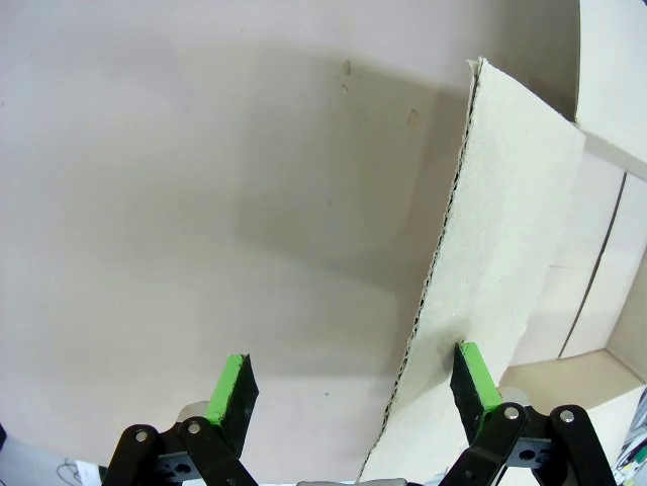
Note to self: check how much farther pixel 273,170 is from the camera than the box at 515,253. Use centimetres. Roughly is fine. Answer: 7
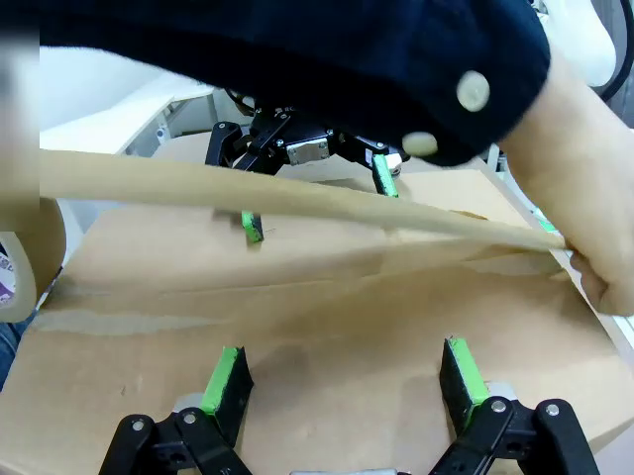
Note to self: check how much farther pixel 145,77 is from the camera than pixel 352,179. Use centimetres. Roughly is fine. Answer: 182
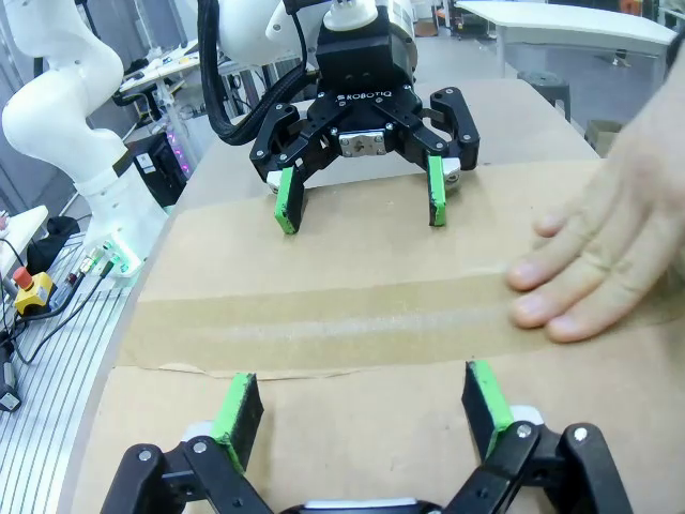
Note to self: check how much farther pixel 441,174 is from the camera than the box at 353,451. Use centimetres. Roughly is fine. Answer: 11
